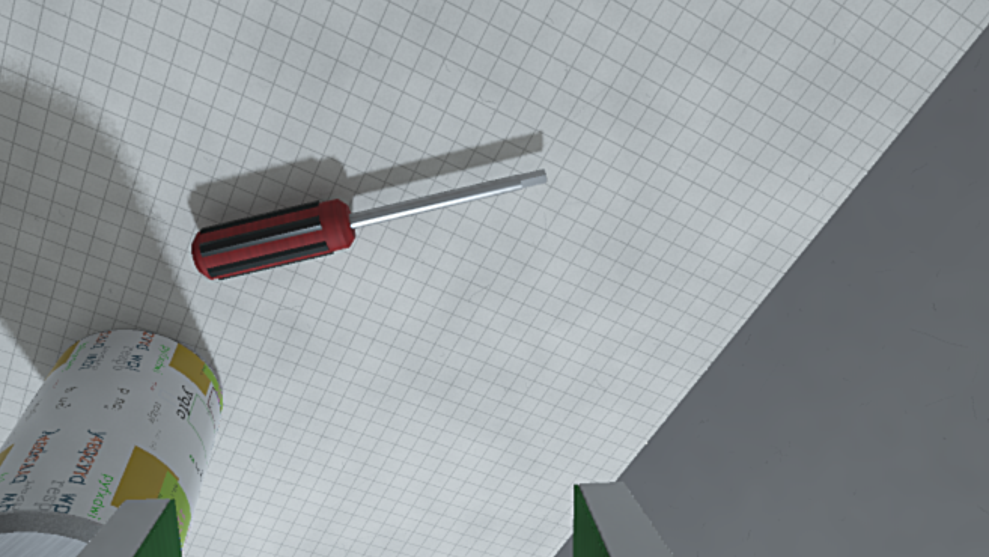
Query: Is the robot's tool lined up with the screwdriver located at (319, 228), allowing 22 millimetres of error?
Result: no
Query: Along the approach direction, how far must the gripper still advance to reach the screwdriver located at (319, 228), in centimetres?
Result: ~15.4 centimetres
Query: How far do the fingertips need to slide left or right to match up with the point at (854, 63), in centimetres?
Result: 17.3 centimetres right
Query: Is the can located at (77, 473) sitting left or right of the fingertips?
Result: left
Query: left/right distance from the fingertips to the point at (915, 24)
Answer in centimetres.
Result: 19.2 centimetres right
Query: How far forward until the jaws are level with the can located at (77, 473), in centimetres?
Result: ~9.9 centimetres
